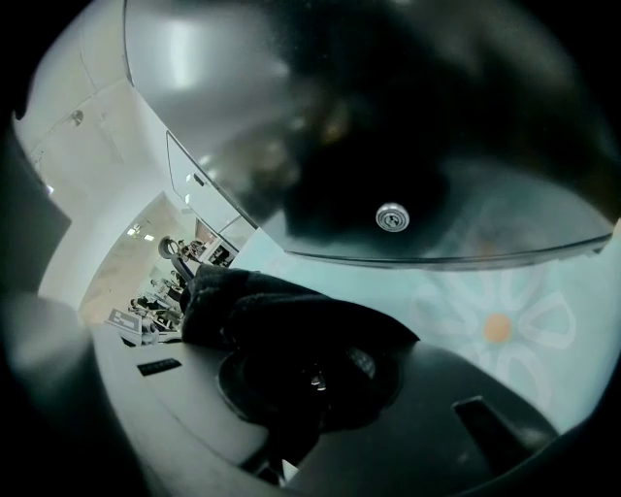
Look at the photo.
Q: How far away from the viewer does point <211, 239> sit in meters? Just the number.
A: 2.57
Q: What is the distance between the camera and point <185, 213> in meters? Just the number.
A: 2.27
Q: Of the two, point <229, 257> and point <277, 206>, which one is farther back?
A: point <229, 257>
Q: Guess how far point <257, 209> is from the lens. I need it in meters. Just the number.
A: 0.18
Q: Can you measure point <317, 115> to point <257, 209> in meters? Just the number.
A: 0.15
